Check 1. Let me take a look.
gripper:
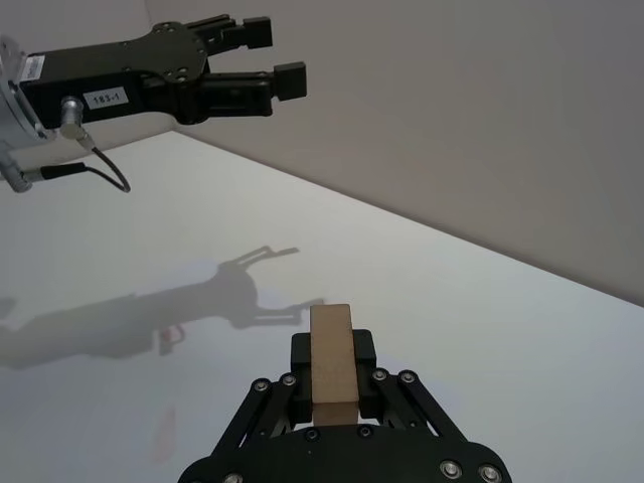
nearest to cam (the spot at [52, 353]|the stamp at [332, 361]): the stamp at [332, 361]
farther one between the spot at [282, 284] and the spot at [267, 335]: the spot at [282, 284]
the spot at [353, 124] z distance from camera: 0.482 meters
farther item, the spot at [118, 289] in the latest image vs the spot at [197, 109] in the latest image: the spot at [118, 289] in the latest image
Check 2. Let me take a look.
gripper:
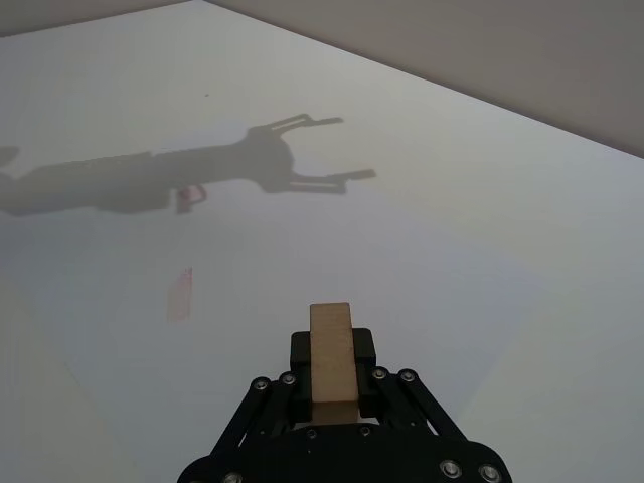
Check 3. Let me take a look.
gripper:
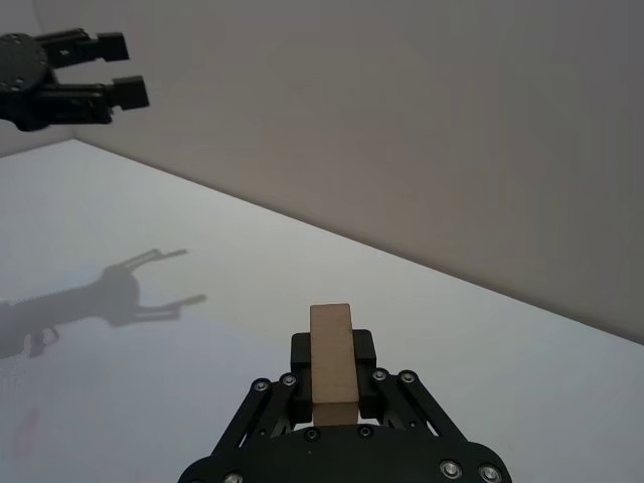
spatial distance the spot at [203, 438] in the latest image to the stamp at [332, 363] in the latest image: 0.180 meters
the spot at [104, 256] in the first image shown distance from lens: 0.425 meters
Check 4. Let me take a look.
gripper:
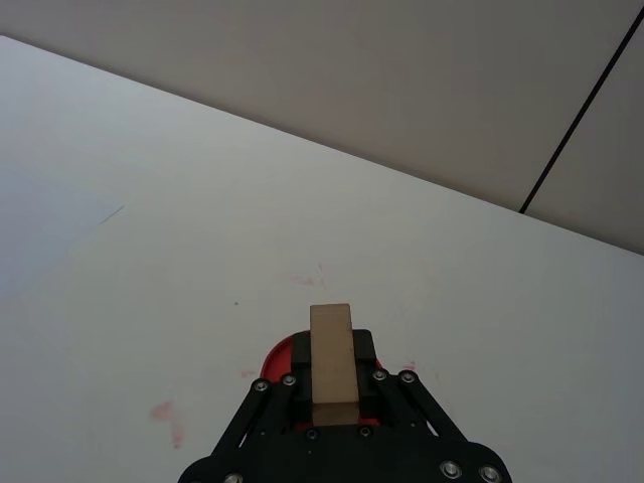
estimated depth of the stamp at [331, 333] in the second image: 0.158 meters
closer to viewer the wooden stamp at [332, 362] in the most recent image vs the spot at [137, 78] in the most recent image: the wooden stamp at [332, 362] in the most recent image
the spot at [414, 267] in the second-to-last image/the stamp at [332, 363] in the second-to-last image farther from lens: the spot at [414, 267] in the second-to-last image
